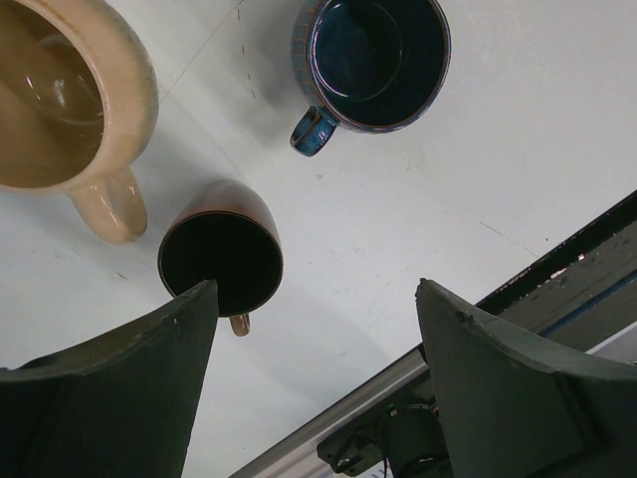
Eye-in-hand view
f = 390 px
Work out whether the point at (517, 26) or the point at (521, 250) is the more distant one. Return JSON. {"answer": "point at (521, 250)"}
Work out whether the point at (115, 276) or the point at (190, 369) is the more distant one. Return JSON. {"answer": "point at (115, 276)"}
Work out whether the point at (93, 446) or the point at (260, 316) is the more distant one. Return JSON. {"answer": "point at (260, 316)"}
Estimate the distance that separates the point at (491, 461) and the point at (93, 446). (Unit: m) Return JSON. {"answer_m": 0.082}
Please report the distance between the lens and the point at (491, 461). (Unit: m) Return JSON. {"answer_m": 0.087}
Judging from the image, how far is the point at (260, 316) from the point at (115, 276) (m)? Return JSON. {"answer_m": 0.119}
